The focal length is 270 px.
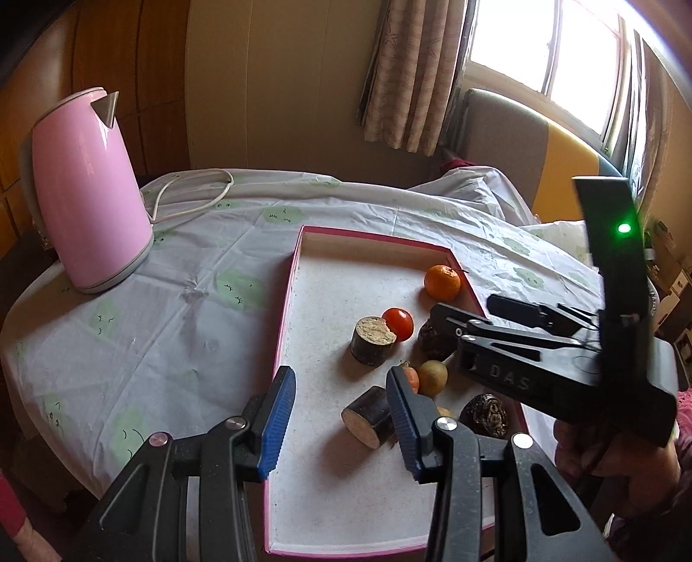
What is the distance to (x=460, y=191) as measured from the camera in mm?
674

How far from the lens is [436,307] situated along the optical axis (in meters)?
0.19

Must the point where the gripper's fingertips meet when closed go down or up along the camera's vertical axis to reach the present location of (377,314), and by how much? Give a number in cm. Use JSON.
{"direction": "up", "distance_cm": 2.2}

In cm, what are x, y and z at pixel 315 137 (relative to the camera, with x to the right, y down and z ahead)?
(-11.9, -81.6, 113.7)

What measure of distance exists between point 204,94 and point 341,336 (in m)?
1.62

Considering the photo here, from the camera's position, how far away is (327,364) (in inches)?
8.18

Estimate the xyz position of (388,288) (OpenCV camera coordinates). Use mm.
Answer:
(51, -14, 281)

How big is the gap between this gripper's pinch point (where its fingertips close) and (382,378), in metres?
0.09

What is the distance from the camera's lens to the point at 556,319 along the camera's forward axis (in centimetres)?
14.3

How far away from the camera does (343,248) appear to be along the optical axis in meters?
0.31

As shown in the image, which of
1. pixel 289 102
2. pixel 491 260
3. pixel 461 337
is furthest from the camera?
pixel 289 102

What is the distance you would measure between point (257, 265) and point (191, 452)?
23.8cm

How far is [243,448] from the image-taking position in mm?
71

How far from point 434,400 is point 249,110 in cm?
150.8

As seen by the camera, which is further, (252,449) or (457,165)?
(457,165)

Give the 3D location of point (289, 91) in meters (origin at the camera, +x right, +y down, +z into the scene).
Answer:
(-0.244, -1.031, 0.981)

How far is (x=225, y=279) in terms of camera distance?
0.856ft

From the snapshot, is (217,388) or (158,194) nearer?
(217,388)

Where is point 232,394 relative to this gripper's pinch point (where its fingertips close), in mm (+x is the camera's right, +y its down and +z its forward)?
(-80, 34, 48)

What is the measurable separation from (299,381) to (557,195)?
1322mm

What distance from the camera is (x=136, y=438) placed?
0.451 ft

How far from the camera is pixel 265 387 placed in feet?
0.61

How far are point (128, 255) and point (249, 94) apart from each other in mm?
1295

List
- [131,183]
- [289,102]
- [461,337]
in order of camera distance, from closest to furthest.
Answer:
[461,337] → [131,183] → [289,102]

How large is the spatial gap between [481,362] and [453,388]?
0.11m

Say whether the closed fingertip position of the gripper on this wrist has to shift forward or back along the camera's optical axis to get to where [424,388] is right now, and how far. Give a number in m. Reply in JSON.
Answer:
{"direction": "forward", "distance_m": 0.061}

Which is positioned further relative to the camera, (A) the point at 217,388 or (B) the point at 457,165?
(B) the point at 457,165
